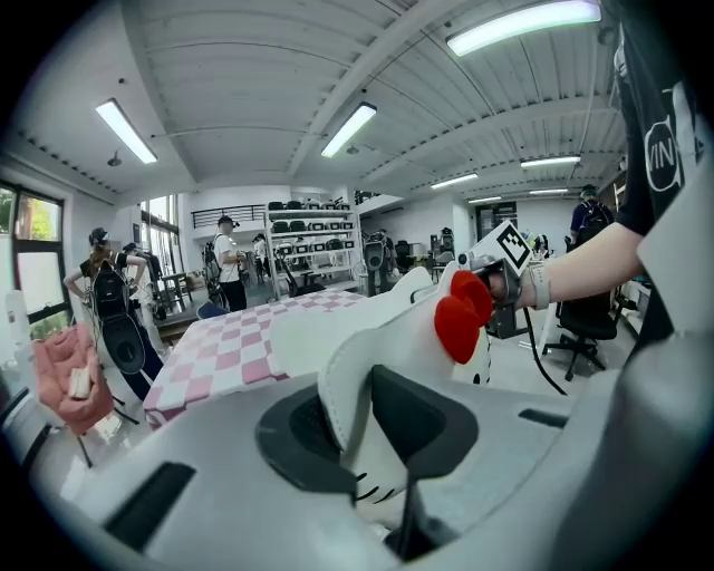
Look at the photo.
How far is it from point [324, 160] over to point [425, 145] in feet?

6.3

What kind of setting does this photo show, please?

It shows a large indoor workspace with white walls, shelving and several people.

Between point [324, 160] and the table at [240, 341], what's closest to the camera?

table at [240, 341]

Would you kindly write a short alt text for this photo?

A gripper holds a white item with a red bow near a checkered tabletop in a busy workspace.

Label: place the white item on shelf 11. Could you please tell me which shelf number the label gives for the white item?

Shelf 11

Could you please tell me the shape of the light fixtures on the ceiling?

They are long, narrow rectangles.

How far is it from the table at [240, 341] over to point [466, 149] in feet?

13.7

